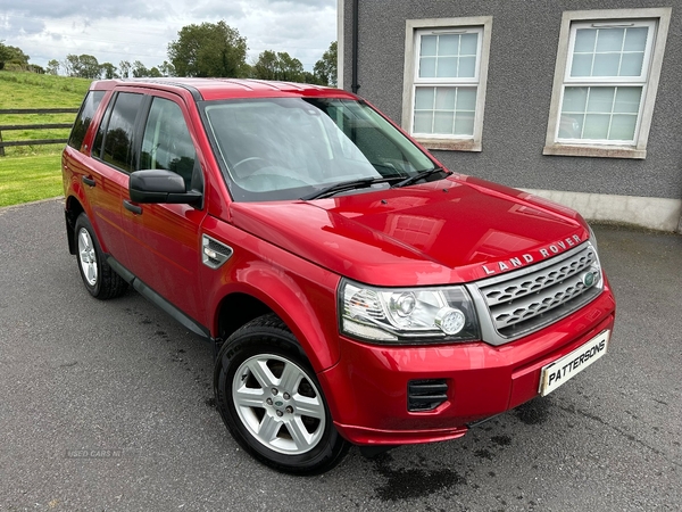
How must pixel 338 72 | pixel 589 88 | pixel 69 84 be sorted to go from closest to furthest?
1. pixel 589 88
2. pixel 338 72
3. pixel 69 84

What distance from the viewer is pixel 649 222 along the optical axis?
7.04 m

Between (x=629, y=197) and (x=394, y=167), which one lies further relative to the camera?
(x=629, y=197)

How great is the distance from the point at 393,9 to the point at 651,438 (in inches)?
265

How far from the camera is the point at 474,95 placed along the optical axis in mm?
7594

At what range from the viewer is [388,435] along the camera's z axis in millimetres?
2100

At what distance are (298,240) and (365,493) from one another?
1.23 m

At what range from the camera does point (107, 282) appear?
178 inches

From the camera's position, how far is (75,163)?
4.43 metres

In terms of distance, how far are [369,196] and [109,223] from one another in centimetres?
221

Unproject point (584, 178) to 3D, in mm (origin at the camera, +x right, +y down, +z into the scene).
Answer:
(3408, -1088, 7195)

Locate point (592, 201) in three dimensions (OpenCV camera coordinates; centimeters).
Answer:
(354, -76, 723)

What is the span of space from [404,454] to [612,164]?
5.94 meters

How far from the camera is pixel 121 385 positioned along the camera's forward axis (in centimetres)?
333

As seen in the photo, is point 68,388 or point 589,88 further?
point 589,88

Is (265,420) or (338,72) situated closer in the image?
(265,420)

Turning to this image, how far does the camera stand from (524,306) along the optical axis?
2.17 m

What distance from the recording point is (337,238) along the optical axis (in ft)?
7.18

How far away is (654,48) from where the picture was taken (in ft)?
21.4

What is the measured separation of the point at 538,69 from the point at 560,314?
19.0 ft

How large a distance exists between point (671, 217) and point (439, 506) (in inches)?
248

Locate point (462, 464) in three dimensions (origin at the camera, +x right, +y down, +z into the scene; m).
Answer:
(0.61, 1.06, 2.60)

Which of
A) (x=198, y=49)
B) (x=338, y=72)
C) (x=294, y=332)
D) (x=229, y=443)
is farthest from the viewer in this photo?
(x=198, y=49)
